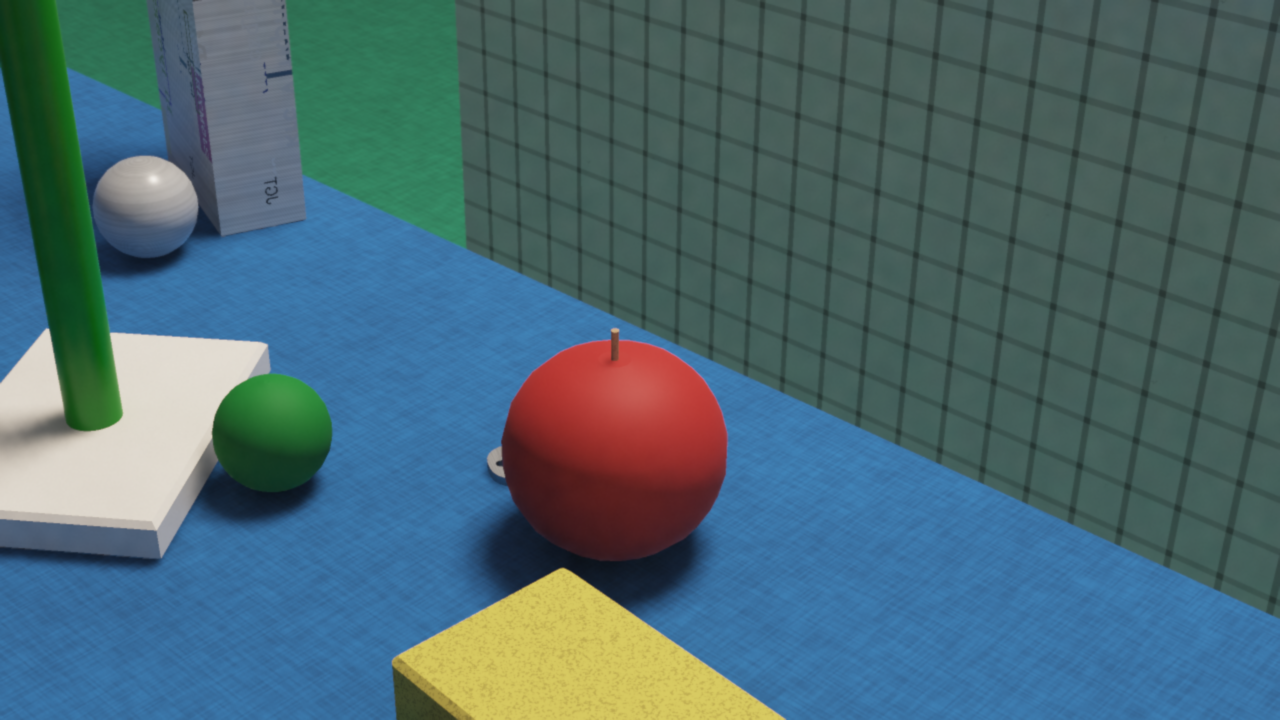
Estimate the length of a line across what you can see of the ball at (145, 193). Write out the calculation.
Physical size: about 4.2 cm
Opposite edges: (145, 156), (145, 257)
Apparent size = 257 - 156 = 101 px
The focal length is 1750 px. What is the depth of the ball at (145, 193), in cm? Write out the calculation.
Depth = focal length * physical size / apparent size = 1750 * 4.2 / 101 = 72.8 cm
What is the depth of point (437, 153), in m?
2.52
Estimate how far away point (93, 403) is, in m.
0.59
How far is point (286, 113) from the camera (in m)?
0.75
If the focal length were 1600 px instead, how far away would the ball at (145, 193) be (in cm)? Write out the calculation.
Depth = focal length * physical size / apparent size = 1600 * 4.2 / 101 = 66.5 cm
